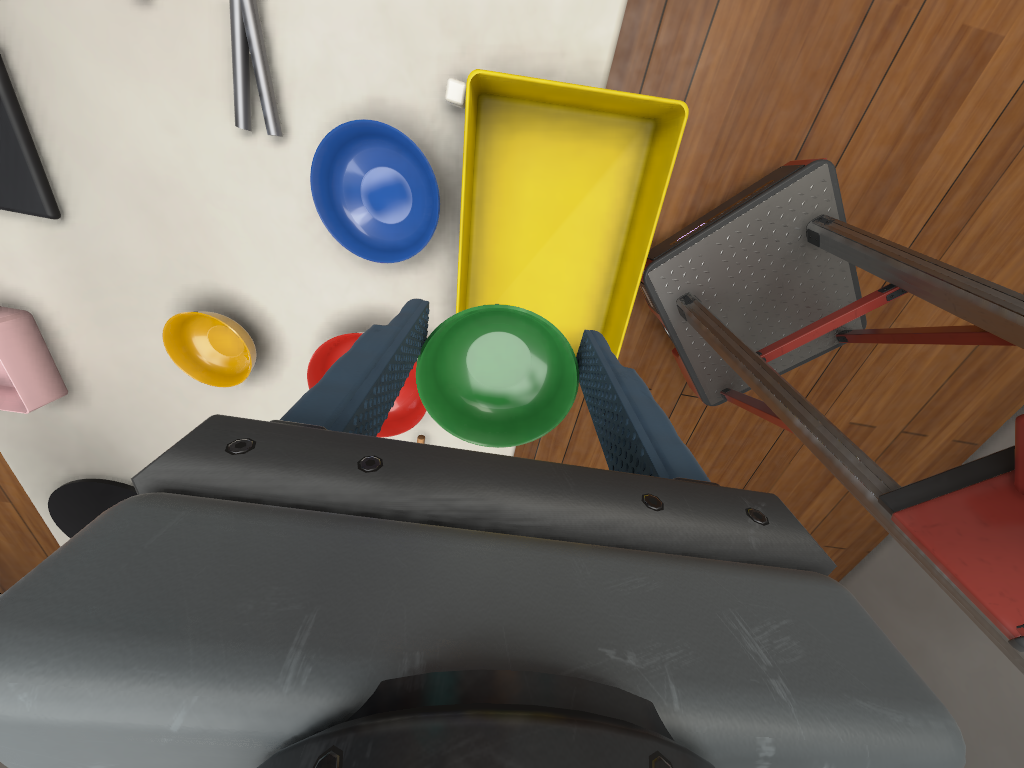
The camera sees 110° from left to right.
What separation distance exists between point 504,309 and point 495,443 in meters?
0.085

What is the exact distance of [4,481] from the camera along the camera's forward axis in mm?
1710

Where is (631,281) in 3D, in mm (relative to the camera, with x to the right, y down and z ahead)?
(151, -129, 456)

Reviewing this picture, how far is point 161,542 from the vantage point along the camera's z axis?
5.0 centimetres

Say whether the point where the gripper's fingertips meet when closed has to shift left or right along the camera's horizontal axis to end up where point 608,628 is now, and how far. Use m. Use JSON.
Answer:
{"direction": "right", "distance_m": 0.018}

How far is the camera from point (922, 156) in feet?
3.576

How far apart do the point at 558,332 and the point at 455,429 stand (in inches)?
3.37

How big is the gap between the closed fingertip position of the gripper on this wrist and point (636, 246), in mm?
325

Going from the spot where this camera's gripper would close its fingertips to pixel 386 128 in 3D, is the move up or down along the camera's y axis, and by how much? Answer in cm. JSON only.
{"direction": "up", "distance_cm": 25.2}

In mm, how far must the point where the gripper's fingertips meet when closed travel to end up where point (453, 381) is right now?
46

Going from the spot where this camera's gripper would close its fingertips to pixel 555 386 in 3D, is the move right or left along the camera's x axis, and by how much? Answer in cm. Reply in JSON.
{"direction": "right", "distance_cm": 3.1}

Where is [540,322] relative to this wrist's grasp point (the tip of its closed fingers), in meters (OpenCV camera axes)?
(0.019, -0.004, -0.019)

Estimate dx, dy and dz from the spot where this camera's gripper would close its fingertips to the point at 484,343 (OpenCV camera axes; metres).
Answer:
(-0.013, 0.004, 0.012)

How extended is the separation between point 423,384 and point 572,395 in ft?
0.275

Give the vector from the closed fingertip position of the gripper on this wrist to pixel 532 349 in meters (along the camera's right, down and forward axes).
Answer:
(0.017, 0.007, 0.013)

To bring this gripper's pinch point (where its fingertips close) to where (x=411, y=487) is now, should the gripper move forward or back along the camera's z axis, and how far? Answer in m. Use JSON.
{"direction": "back", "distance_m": 0.139}

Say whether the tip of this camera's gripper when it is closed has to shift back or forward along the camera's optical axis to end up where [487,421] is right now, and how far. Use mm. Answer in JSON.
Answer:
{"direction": "forward", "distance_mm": 26}

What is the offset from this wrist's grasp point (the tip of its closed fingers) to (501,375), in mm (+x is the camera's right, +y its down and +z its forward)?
(-3, 23, 23)

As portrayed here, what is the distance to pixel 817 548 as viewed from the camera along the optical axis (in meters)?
0.074

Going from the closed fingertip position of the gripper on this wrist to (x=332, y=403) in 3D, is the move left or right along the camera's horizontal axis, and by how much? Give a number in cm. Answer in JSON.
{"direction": "left", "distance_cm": 4.6}
